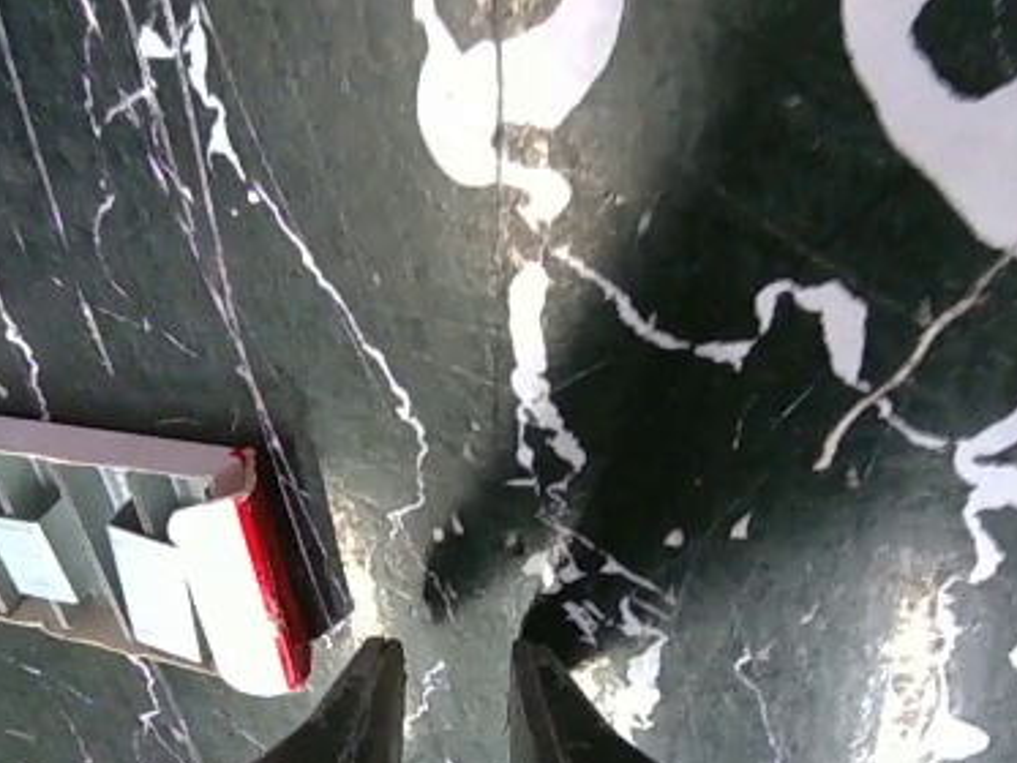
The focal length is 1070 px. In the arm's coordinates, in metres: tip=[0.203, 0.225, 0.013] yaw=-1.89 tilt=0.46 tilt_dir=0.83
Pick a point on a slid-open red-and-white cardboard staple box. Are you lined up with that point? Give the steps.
Slid-open red-and-white cardboard staple box: pixel (121, 543)
Going straight down, the gripper lands at: (476, 644)
Offset right in the image: about -0.051 m
Offset up in the image: about 0.011 m
Image right, in the arm's axes = (cos(yaw), sin(yaw)) = (cos(-1.89), sin(-1.89)) = (-0.314, -0.949)
Image up, in the arm's axes = (-sin(yaw), cos(yaw)) = (0.949, -0.314)
Move = offset right * image right + offset up * image up = -0.051 * (-0.314, -0.949) + 0.011 * (0.949, -0.314) = (0.026, 0.045) m
New position = tip + move = (0.203, 0.225) + (0.026, 0.045) = (0.229, 0.270) m
Length of the move = sqrt(0.026^2 + 0.045^2) = 0.052 m
Lined up (within 0.02 m)? 0.052 >= 0.02, so no
